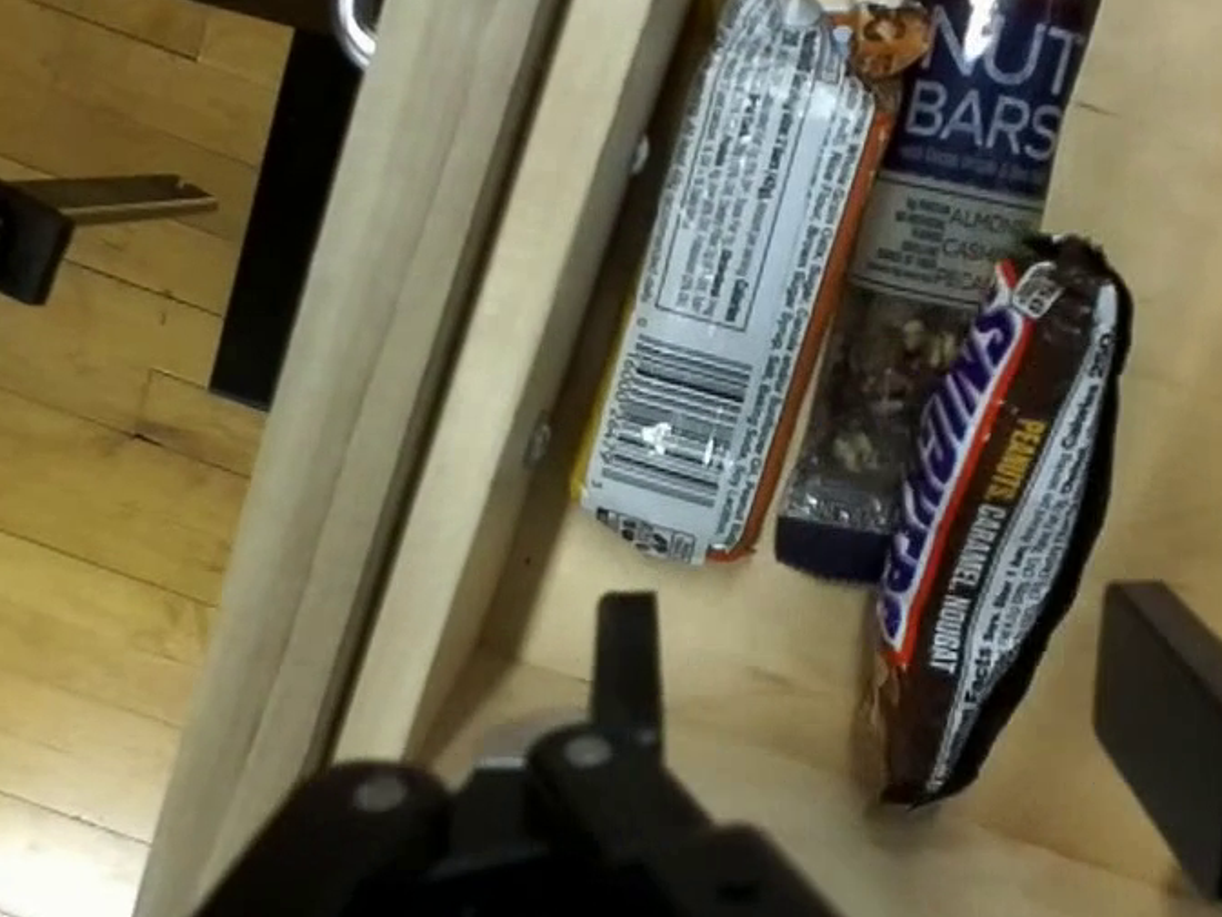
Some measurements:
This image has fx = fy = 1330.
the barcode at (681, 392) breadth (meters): 0.026
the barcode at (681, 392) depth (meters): 0.273
